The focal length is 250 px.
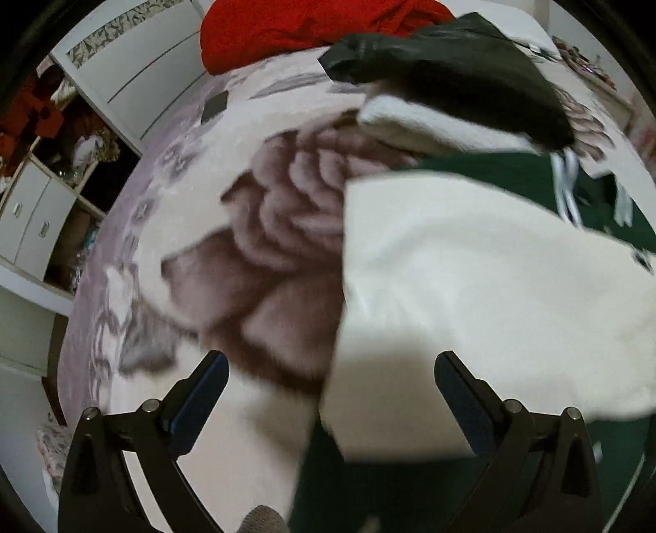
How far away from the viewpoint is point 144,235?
35.0 centimetres

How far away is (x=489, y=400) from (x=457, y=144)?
0.257 m

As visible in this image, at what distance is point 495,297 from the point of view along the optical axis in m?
0.170

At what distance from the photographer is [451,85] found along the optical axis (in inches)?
7.15

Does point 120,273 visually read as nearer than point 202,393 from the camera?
No

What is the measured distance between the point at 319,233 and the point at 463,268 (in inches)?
5.54

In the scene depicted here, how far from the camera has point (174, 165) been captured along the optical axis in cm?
40.9

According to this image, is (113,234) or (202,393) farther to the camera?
(113,234)

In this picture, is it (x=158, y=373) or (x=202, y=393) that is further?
(x=158, y=373)

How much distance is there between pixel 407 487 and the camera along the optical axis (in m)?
0.131

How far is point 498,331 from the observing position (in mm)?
160

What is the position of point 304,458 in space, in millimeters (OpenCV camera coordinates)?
(-20, 150, 169)

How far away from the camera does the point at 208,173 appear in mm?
349

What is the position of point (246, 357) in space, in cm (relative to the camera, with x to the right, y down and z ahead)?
(-7.6, 7.4, 21.7)

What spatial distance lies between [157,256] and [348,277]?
0.298 metres

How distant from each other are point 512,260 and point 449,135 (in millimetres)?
149

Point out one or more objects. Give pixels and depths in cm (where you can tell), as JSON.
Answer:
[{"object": "bed", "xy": [245, 254], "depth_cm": 26.1}, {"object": "black garment", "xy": [458, 69]}, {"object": "red garment", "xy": [295, 29]}]

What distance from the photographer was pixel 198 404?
0.076m
